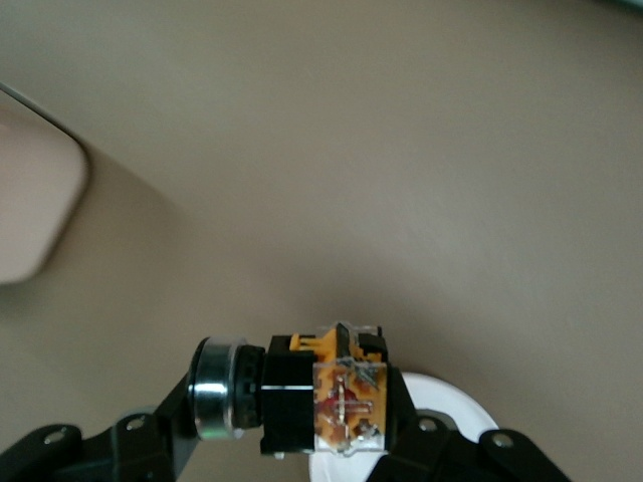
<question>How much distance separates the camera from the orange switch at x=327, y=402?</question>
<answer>12.2 centimeters.</answer>
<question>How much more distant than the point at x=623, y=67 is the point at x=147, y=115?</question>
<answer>11.2 centimeters.</answer>
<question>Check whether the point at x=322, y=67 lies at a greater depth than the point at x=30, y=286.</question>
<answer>Nope.</answer>
